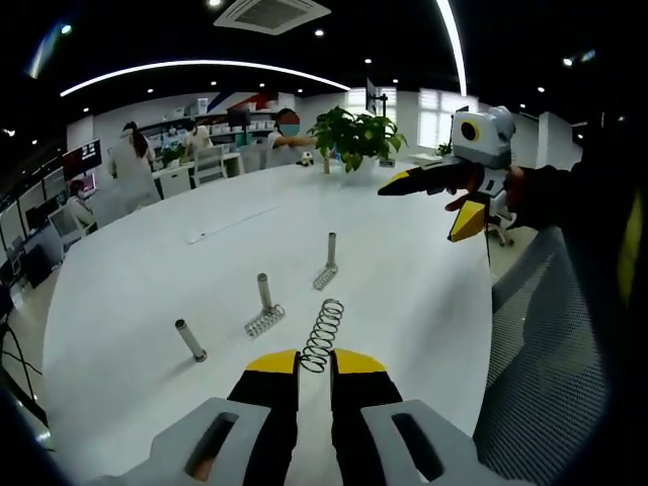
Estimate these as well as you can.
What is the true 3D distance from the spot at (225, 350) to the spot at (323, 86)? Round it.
706 centimetres or so.

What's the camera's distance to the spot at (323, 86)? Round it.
Maybe 507 centimetres.

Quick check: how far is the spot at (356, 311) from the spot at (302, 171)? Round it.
About 103 centimetres, straight-line.

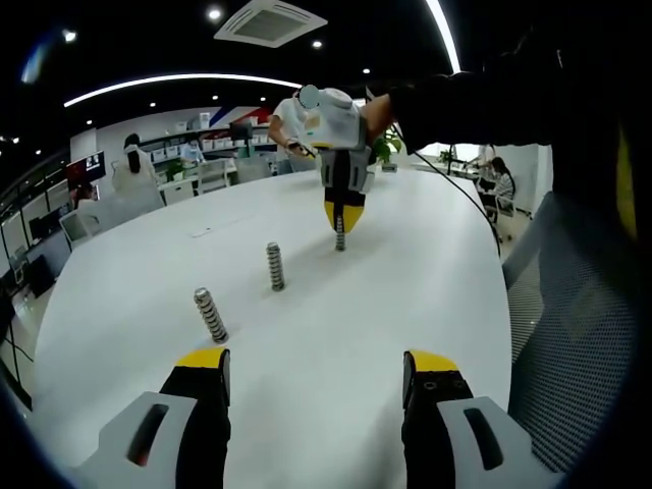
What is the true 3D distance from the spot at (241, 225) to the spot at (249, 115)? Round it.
609 centimetres or so.

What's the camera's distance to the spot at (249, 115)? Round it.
Maybe 488 centimetres.

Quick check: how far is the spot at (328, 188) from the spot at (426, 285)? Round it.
About 20 centimetres, straight-line.

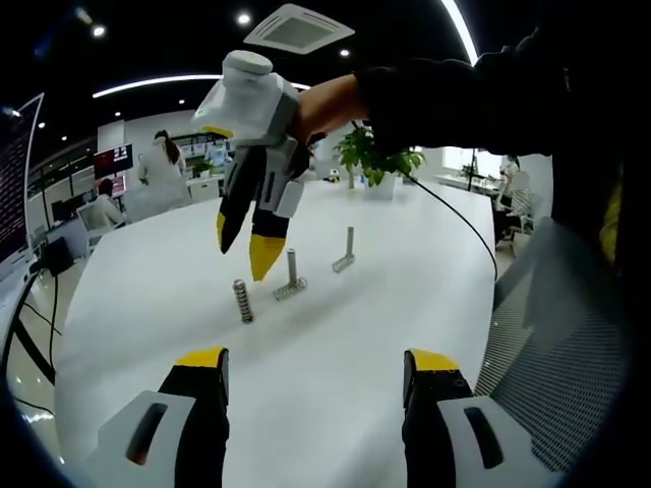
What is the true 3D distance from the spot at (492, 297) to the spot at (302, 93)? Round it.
40 centimetres or so.

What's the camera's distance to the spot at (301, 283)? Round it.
Maybe 33 centimetres.

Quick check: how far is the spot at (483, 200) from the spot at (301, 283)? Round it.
About 150 centimetres, straight-line.

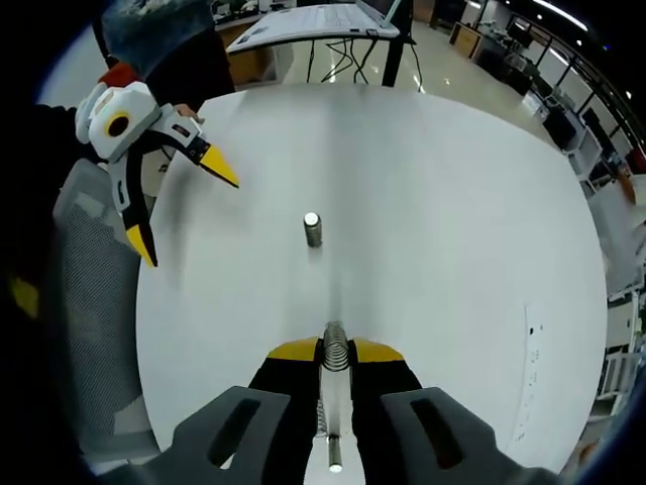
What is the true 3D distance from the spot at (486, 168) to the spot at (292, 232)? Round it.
34 centimetres or so.

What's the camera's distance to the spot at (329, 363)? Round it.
Maybe 10 centimetres.

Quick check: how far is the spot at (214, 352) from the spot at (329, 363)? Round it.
About 16 centimetres, straight-line.

